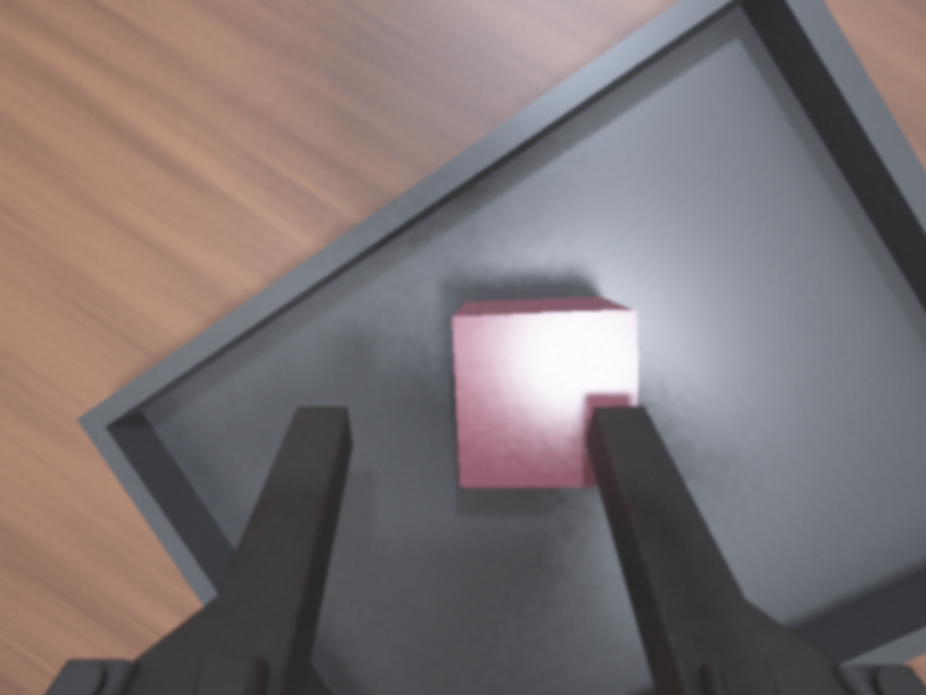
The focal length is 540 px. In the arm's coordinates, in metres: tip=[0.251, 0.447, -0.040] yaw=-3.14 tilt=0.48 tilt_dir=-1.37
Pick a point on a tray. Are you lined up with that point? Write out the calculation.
Tray: at (755, 377)
Going straight down, the gripper lands at: (471, 416)
Gap right in the picture ≈ 0.064 m
Gap up in the picture ≈ 0.001 m
Picture right, in the arm's axes = (cos(yaw), sin(yaw)) = (cos(-3.14), sin(-3.14)) = (-1.000, -0.002)
Picture up, in the arm's axes = (-sin(yaw), cos(yaw)) = (0.002, -1.000)
Move = gap right × picture right + gap up × picture up = 0.064 × (-1.000, -0.002) + 0.001 × (0.002, -1.000) = (-0.064, -0.001) m
Target = tip + move = (0.251, 0.447) + (-0.064, -0.001) = (0.187, 0.446) m
Length of the move = √((-0.064)² + (-0.001)²) = 0.064 m
Lined up (within 0.02 m)? 0.064 ≥ 0.02, so no
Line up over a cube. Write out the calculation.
Cube: at (538, 387)
Going straight down, the gripper lands at: (471, 416)
Gap right in the picture ≈ 0.013 m
Gap up in the picture ≈ 0.006 m
Picture right, in the arm's axes = (cos(yaw), sin(yaw)) = (cos(-3.14), sin(-3.14)) = (-1.000, -0.002)
Picture up, in the arm's axes = (-sin(yaw), cos(yaw)) = (0.002, -1.000)
Move = gap right × picture right + gap up × picture up = 0.013 × (-1.000, -0.002) + 0.006 × (0.002, -1.000) = (-0.013, -0.006) m
Target = tip + move = (0.251, 0.447) + (-0.013, -0.006) = (0.238, 0.441) m
Length of the move = √((-0.013)² + (-0.006)²) = 0.014 m
Lined up before moving (within 0.02 m)? 0.014 < 0.02, so yes
